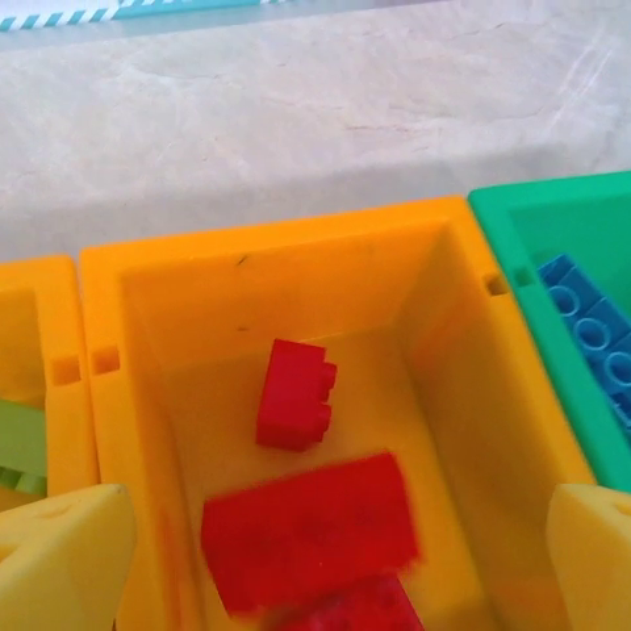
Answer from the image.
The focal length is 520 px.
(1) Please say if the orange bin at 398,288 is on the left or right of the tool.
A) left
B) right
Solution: B
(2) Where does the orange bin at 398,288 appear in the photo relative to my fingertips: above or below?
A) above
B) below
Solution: A
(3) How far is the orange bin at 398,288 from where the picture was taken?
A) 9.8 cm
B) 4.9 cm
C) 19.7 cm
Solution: C
